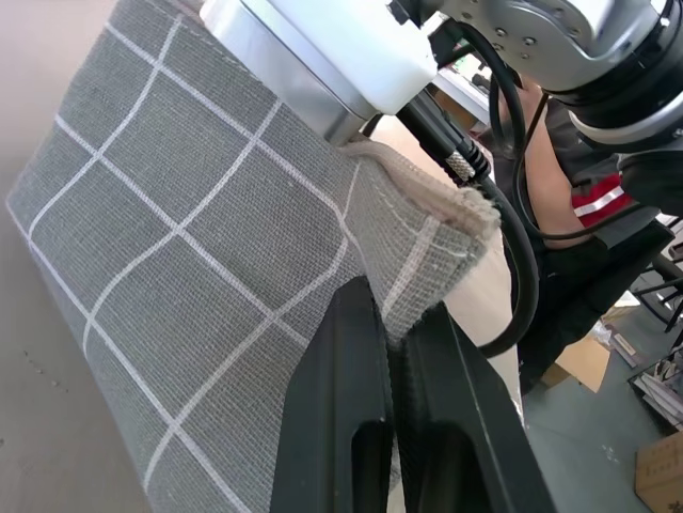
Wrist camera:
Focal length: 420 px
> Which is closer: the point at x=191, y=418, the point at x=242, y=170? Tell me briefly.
The point at x=191, y=418, it seems.
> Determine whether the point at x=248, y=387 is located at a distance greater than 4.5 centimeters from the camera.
yep
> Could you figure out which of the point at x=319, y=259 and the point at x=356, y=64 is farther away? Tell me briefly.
The point at x=319, y=259, by depth.
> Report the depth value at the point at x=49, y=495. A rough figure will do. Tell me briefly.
The depth is 11 centimeters.
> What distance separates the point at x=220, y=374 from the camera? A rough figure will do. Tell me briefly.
The camera is 11 centimeters from the point at x=220, y=374.
